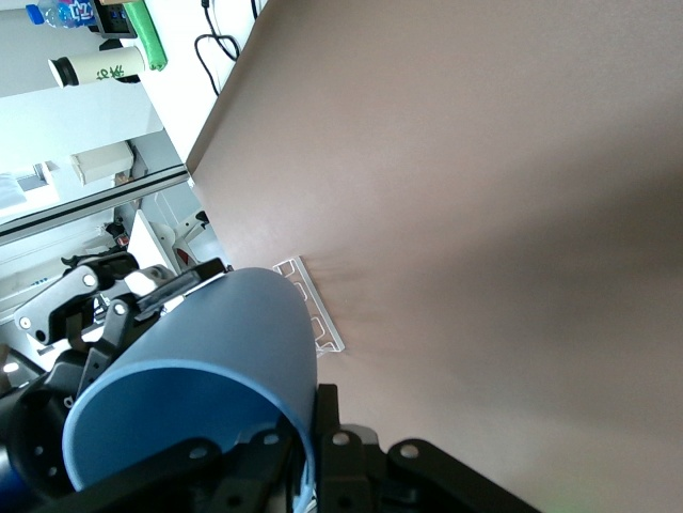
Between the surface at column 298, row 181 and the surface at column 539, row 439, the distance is twenty-one inches.
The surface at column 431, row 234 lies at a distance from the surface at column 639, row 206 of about nine inches.
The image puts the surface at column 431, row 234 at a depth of twenty-one inches.
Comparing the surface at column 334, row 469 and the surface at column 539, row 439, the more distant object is the surface at column 539, row 439.
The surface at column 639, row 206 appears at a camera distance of thirteen inches.
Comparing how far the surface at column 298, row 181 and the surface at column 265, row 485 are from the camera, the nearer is the surface at column 265, row 485.
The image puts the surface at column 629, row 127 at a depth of thirteen inches.
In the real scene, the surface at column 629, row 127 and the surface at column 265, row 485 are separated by fourteen inches, point to point.
